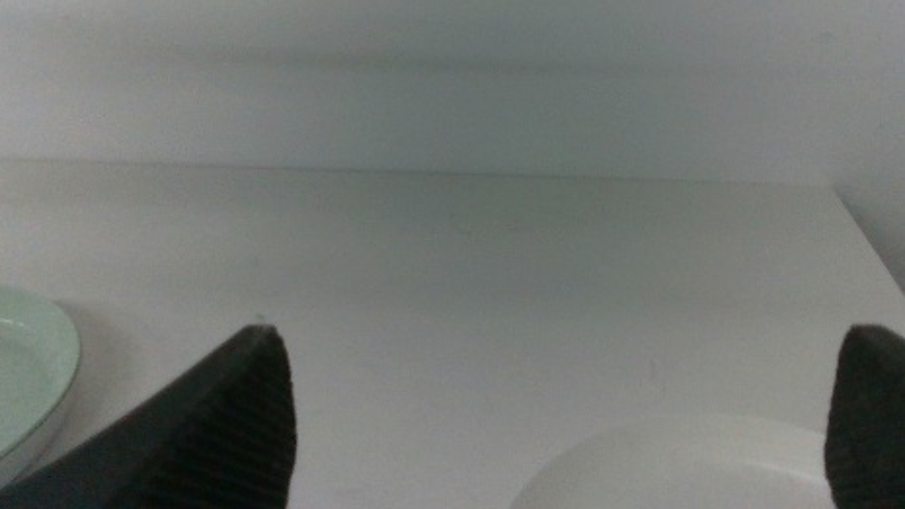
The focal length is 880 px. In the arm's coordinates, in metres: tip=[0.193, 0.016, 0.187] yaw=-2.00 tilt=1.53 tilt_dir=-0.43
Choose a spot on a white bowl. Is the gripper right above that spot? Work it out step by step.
White bowl: pixel (712, 461)
Where the gripper would land: below the picture
Offset right in the picture ≈ 0.085 m
Offset up in the picture ≈ 0.199 m
Picture right, in the arm's axes = (cos(yaw), sin(yaw)) = (cos(-2.00), sin(-2.00)) = (-0.416, -0.909)
Picture up, in the arm's axes = (-sin(yaw), cos(yaw)) = (0.909, -0.416)
Move = offset right × picture right + offset up × picture up = 0.085 × (-0.416, -0.909) + 0.199 × (0.909, -0.416) = (0.146, -0.160) m
Goal = tip + move = (0.193, 0.016) + (0.146, -0.160) = (0.339, -0.144) m
Length of the move = √(0.146² + (-0.160)²) = 0.217 m
Lined up (within 0.02 m)? 0.217 ≥ 0.02, so no
